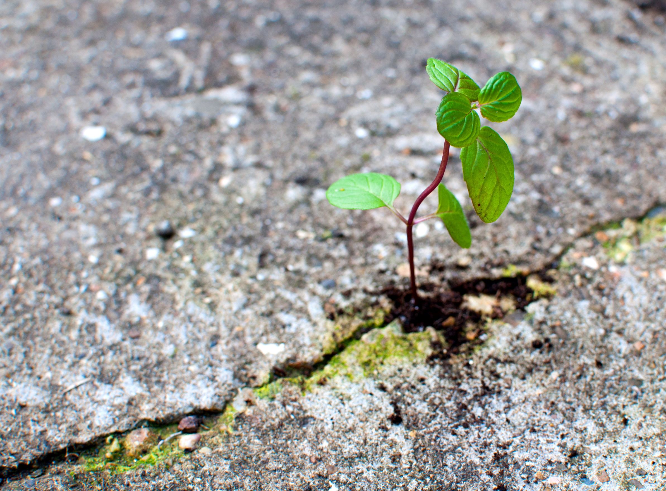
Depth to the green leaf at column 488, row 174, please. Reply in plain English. Its depth is about 6.9 inches.
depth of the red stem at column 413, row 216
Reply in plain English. Depth: 7.6 inches.
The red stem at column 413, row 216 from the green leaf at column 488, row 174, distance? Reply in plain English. ~1.1 inches
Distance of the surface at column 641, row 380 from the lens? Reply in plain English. Around 8.1 inches.
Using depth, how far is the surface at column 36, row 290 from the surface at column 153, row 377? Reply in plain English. Roughly 2.4 inches.
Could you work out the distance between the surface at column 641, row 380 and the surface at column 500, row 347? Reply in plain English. Around 1.7 inches.
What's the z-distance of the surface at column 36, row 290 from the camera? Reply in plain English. Around 9.5 inches.
